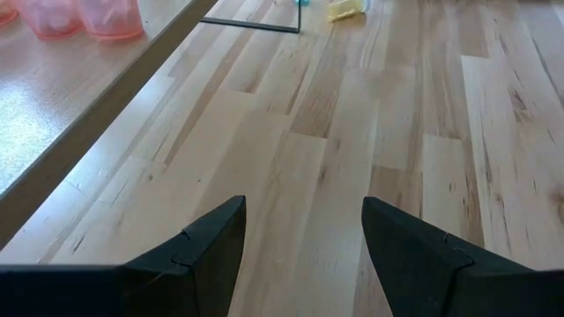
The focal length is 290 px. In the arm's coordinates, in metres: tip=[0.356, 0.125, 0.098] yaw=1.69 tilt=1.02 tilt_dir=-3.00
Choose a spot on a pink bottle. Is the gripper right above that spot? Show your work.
Pink bottle: at (110, 17)
Going straight down, the gripper lands at: (306, 286)
Offset right in the picture ~ -0.080 m
Offset up in the picture ~ 0.068 m
Picture right, in the arm's axes = (cos(yaw), sin(yaw)) = (cos(1.69), sin(1.69)) = (-0.119, 0.993)
Picture up, in the arm's axes = (-sin(yaw), cos(yaw)) = (-0.993, -0.119)
Move = offset right * picture right + offset up * picture up = -0.080 * (-0.119, 0.993) + 0.068 * (-0.993, -0.119) = (-0.058, -0.088) m
Goal = tip + move = (0.356, 0.125) + (-0.058, -0.088) = (0.298, 0.037) m
Distance to move = sqrt((-0.058)**2 + (-0.088)**2) = 0.105 m
Lined up (within 0.02 m)? 0.105 >= 0.02, so no
